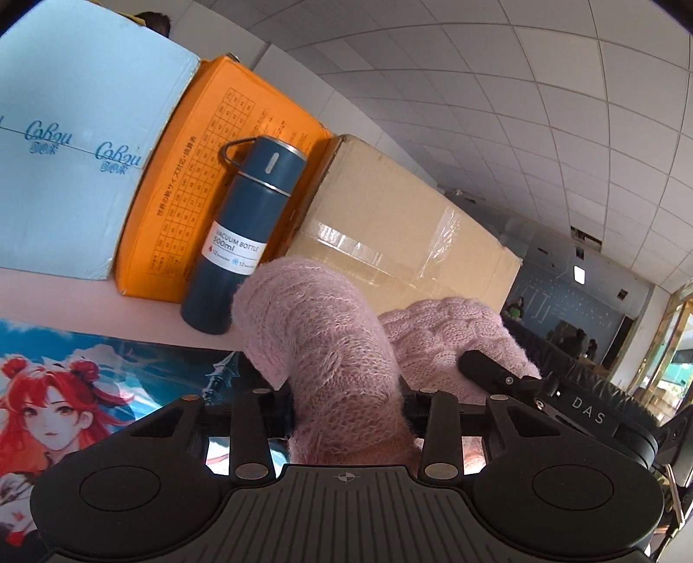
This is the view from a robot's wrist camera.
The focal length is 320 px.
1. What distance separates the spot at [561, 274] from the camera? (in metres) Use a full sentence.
The spot at [561, 274] is at a depth of 5.414 m.
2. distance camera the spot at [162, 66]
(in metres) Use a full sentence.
Relative to the camera, the spot at [162, 66] sits at a depth of 0.221 m.
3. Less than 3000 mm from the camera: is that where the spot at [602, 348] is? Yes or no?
no
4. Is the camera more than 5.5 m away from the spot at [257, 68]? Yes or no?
no
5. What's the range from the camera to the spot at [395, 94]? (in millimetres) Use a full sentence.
The spot at [395, 94] has a depth from the camera of 3227 mm.
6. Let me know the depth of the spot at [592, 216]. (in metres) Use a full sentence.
Along the camera's viewing axis, the spot at [592, 216] is 3.092 m out.
